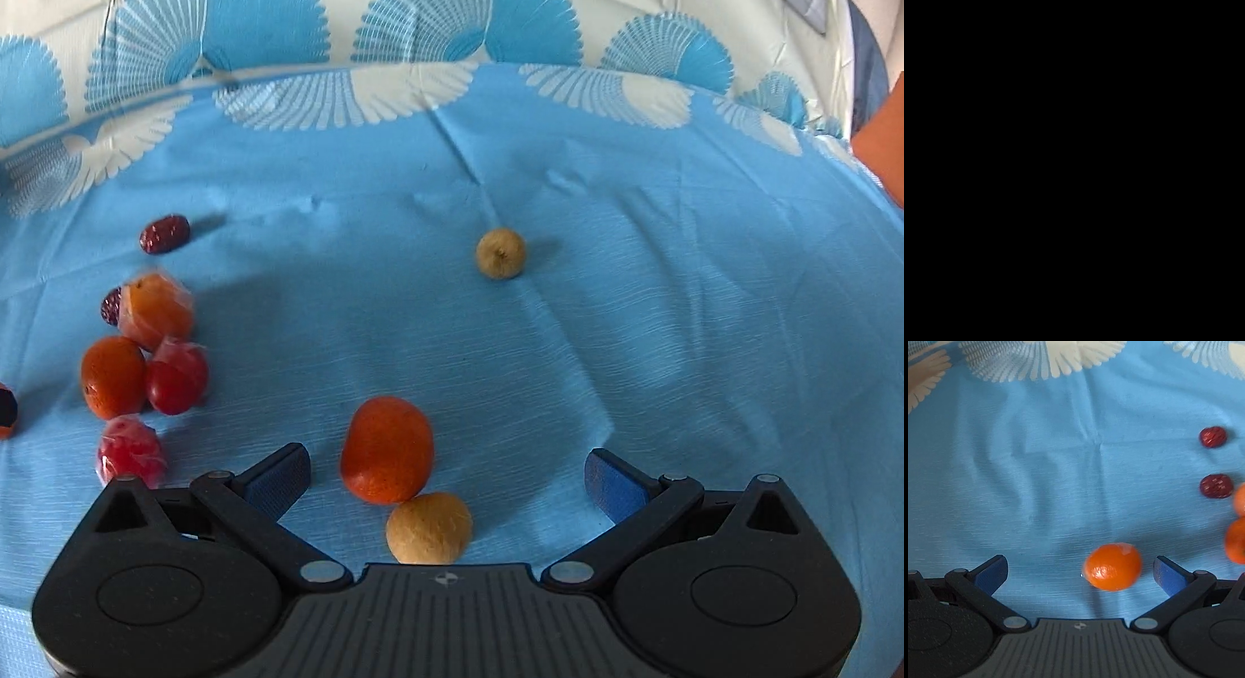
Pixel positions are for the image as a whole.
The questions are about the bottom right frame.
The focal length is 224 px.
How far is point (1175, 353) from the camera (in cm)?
24.3
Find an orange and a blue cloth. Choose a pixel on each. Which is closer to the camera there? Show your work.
Orange: pixel (1113, 567), depth: about 13.9 cm
Blue cloth: pixel (1028, 468), depth: about 19.4 cm
Compare the depths: 13.9 < 19.4
Answer: orange
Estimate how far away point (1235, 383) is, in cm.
22.3
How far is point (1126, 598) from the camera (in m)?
0.15
